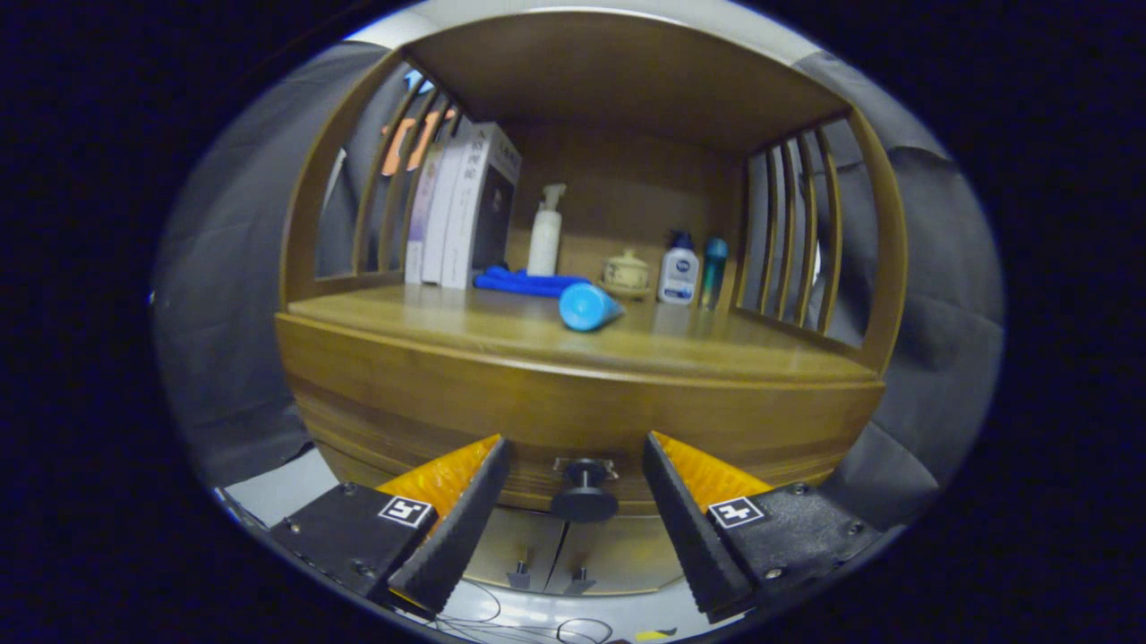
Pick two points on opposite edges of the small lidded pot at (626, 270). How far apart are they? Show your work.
Actual size: about 7.1 cm
Opposite edges: (602, 275), (649, 275)
Size in pixels = 649 - 602 = 47 px
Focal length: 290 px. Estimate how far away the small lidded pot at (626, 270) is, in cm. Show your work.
Depth = focal length * actual size / size in pixels = 290 * 7.1 / 47 = 43.8 cm
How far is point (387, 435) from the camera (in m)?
0.145
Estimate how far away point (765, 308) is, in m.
0.369
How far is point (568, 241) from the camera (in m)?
0.465
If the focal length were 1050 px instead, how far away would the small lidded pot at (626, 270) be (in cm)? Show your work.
Depth = focal length * actual size / size in pixels = 1050 * 7.1 / 47 = 158.6 cm
